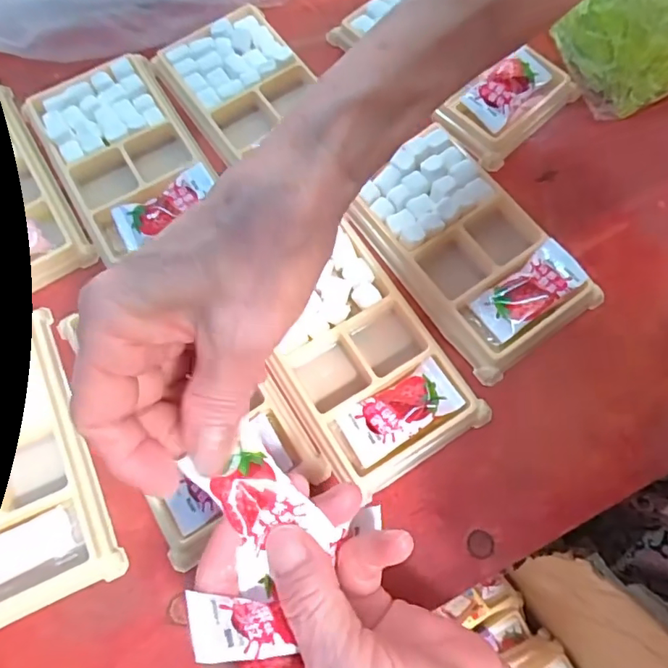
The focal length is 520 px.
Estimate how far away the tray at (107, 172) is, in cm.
30.0
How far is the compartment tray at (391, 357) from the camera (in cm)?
25.7
